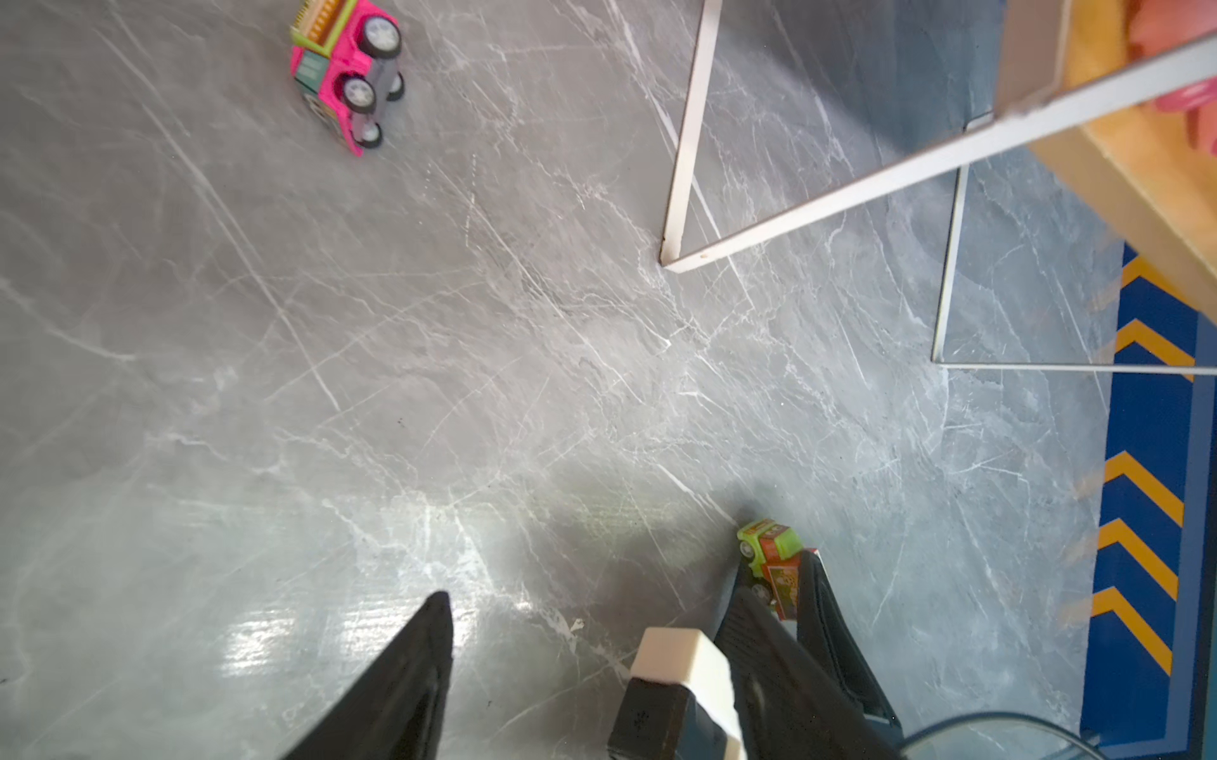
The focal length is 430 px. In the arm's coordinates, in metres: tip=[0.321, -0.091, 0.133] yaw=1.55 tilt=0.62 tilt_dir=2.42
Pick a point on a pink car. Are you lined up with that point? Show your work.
Pink car: at (346, 71)
Spot straight below the gripper: (481, 484)
Offset right in the picture ~ -0.054 m
Offset up in the picture ~ 0.153 m
Picture right, in the arm's axes = (cos(yaw), sin(yaw)) = (cos(1.55), sin(1.55)) = (0.021, 1.000)
Picture up, in the arm's axes = (-sin(yaw), cos(yaw)) = (-1.000, 0.021)
Move = offset right * picture right + offset up * picture up = -0.054 * (0.021, 1.000) + 0.153 * (-1.000, 0.021) = (-0.154, -0.051) m
New position = tip + move = (0.321, -0.091) + (-0.154, -0.051) = (0.167, -0.142) m
Length of the move = sqrt((-0.154)**2 + (-0.051)**2) = 0.162 m
Lined up (within 0.02 m)? 0.162 >= 0.02, so no
